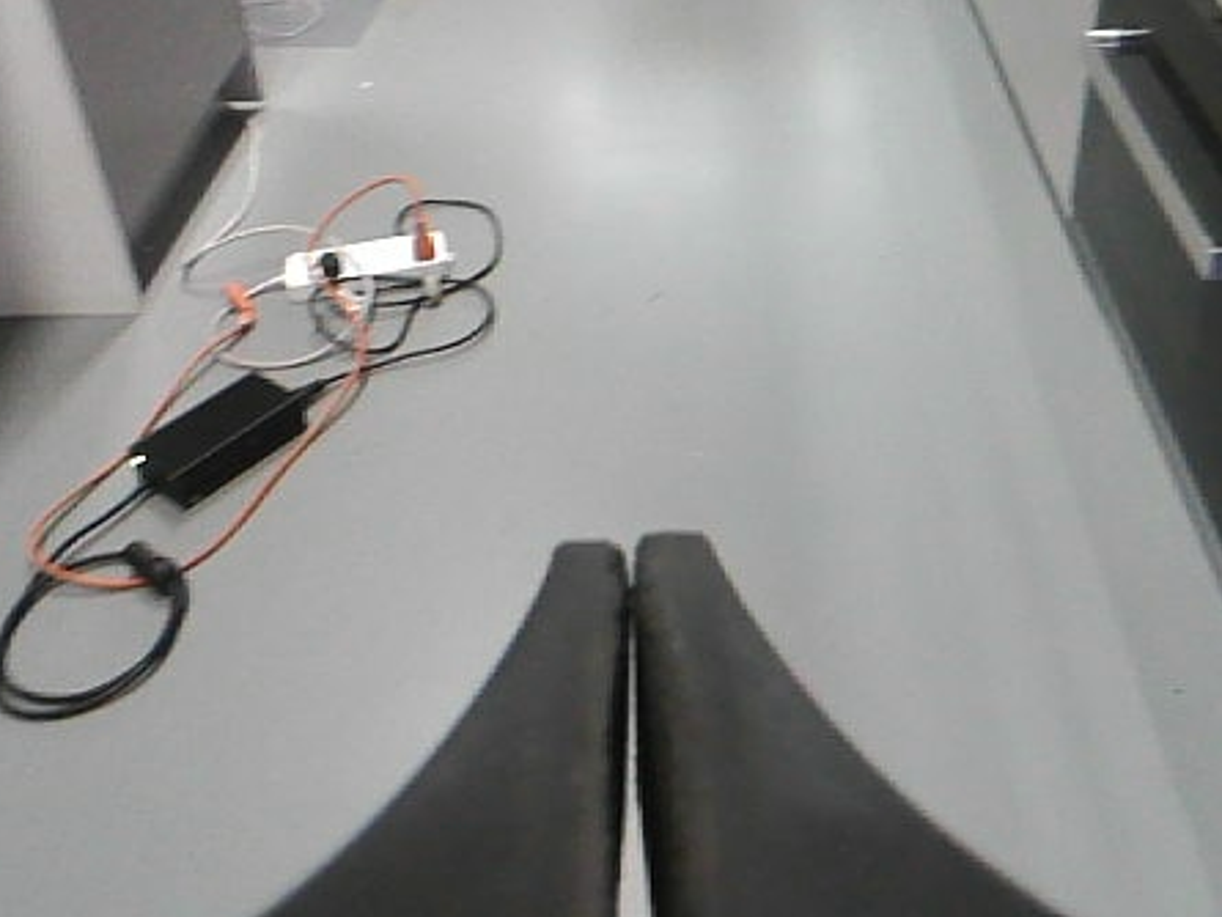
[request] From end to end, how long is the black adapter in meters?
[reply] 0.19
[request] At what distance from the camera does the black adapter appear in meters?
[reply] 1.51
